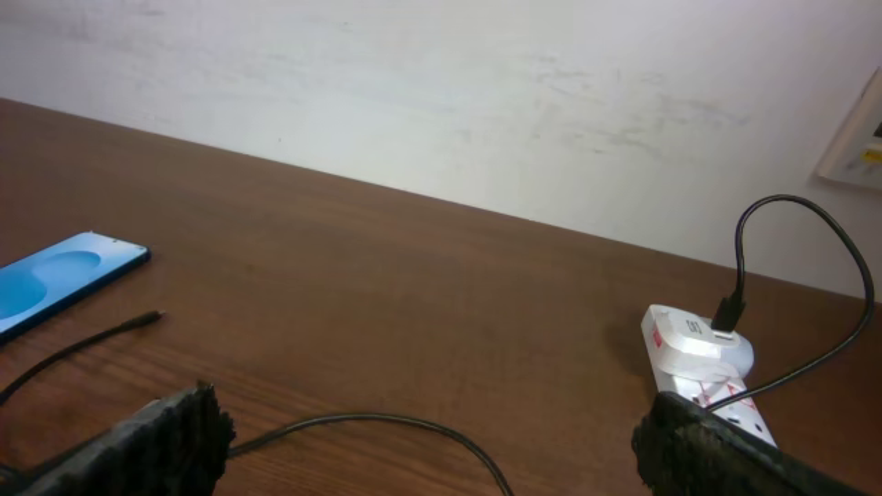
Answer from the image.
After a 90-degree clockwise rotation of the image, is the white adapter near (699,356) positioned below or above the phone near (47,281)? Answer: below
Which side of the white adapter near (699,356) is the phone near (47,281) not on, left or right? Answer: right
